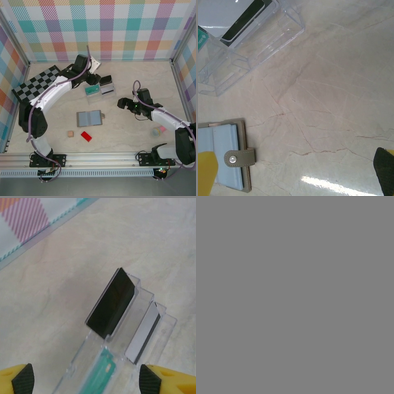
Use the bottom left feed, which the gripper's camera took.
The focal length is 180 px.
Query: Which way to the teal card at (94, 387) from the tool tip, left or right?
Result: Right.
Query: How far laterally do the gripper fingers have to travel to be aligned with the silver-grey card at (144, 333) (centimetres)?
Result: 8.1 centimeters to the right.
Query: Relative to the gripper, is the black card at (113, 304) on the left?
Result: No.
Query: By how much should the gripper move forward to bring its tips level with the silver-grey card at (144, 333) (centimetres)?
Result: ~13.4 centimeters.
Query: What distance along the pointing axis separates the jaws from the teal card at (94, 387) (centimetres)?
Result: ~8.0 centimeters.
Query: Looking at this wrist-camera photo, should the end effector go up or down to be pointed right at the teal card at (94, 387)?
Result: Down.
